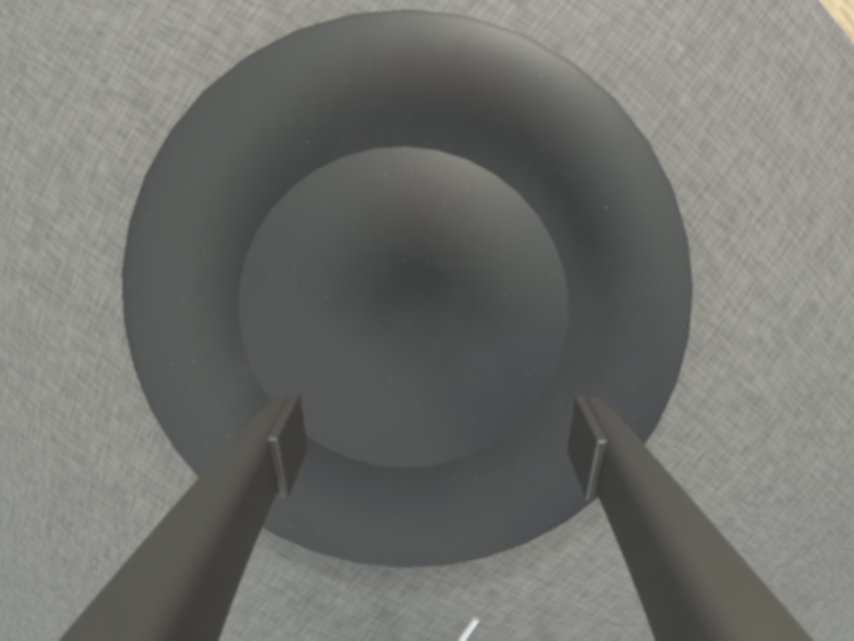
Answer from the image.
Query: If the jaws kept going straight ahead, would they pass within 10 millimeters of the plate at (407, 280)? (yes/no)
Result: no
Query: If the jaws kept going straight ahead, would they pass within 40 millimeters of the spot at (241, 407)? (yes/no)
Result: no
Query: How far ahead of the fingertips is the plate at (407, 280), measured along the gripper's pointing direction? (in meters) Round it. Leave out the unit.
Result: 0.07
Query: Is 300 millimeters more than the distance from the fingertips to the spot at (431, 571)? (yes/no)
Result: yes
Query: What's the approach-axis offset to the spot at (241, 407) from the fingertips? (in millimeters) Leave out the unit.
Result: 58
